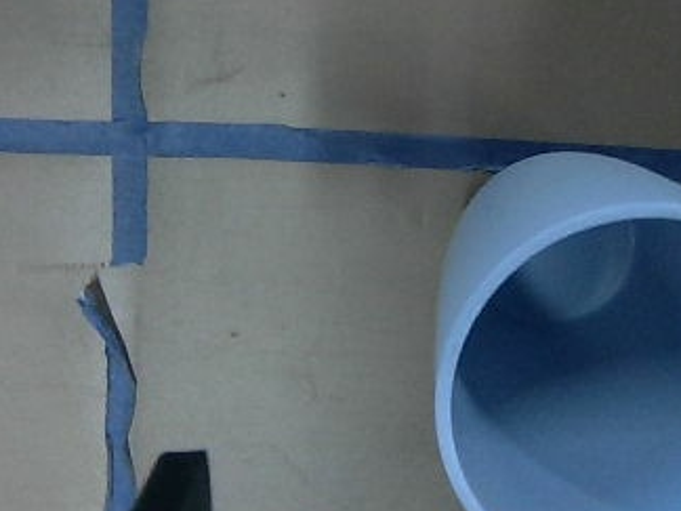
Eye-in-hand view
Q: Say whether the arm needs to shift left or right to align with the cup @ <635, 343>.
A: Right.
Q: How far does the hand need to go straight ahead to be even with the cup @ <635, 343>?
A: 4.1 in.
